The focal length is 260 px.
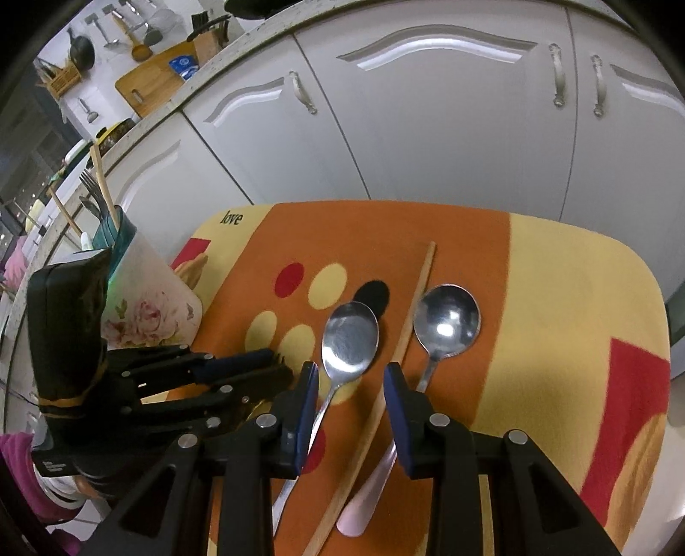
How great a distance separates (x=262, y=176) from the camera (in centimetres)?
68.9

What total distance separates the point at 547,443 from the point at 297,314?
0.193 meters

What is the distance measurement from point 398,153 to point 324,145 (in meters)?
0.168

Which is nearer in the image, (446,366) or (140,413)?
(140,413)

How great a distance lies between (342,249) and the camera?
0.221 m

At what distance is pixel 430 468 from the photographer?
6.6cm

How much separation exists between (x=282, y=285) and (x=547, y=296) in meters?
0.207

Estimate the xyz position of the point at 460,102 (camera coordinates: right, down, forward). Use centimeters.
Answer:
(18.4, -32.0, 30.0)

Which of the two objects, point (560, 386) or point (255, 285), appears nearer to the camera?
point (560, 386)

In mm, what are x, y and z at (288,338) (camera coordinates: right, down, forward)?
(-42, 27, 194)

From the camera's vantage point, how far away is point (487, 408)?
121mm

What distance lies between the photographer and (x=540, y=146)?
0.285 m

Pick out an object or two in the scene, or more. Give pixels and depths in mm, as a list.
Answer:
- floral holder [146,300]: 181 mm
- chopstick [377,406]: 142 mm

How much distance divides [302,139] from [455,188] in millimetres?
351

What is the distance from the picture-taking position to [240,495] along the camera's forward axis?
48 millimetres

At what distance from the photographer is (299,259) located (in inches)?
9.22

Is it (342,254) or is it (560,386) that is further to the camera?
(342,254)

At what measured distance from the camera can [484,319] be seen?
14.6 cm
